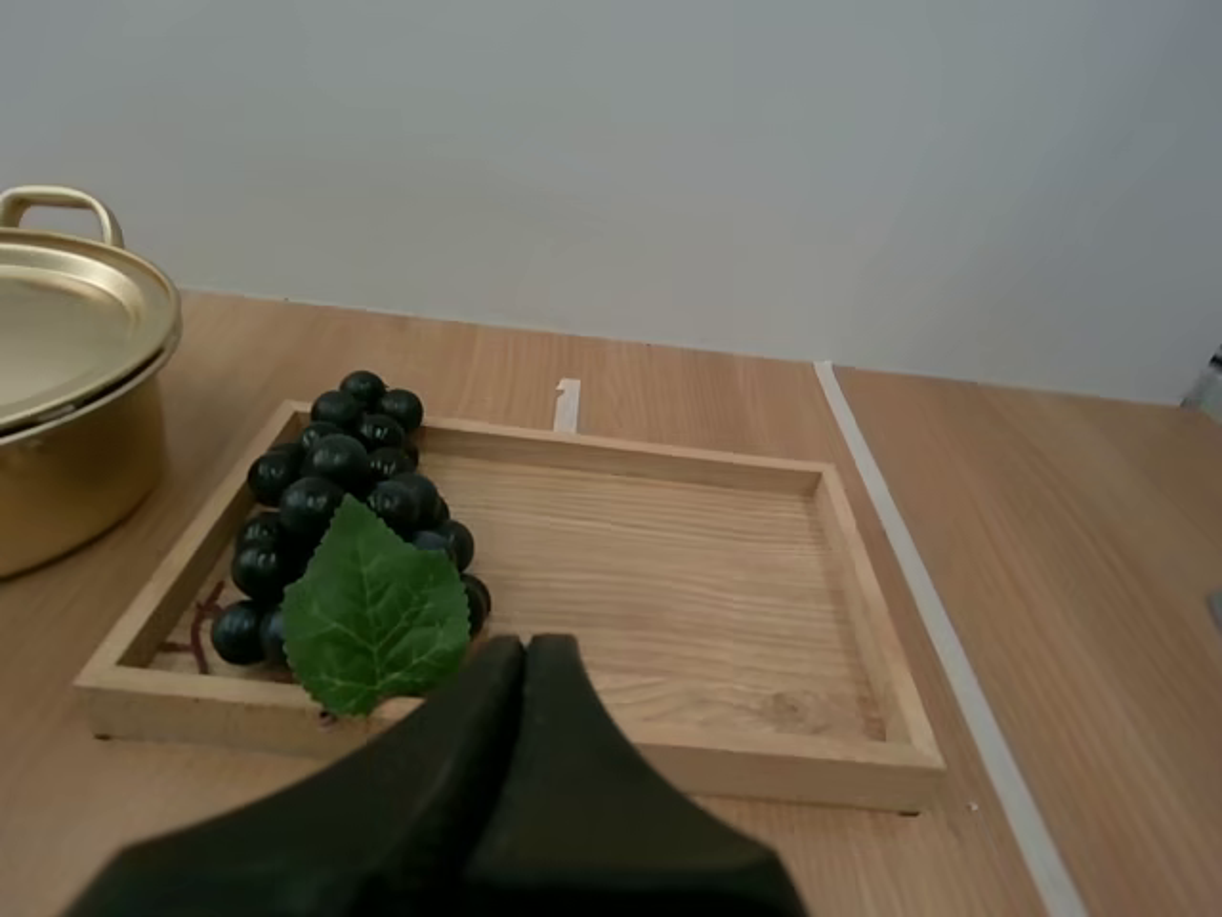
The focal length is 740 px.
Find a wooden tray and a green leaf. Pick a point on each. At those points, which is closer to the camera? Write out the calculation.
Wooden tray: at (711, 581), depth ≈ 30.2 cm
Green leaf: at (375, 612), depth ≈ 21.6 cm
Compare the depths: 21.6 < 30.2
Closer: green leaf
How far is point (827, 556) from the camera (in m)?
0.324
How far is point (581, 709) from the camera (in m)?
0.091
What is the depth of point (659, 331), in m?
0.482
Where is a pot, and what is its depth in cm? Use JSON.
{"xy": [90, 316], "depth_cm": 29.1}
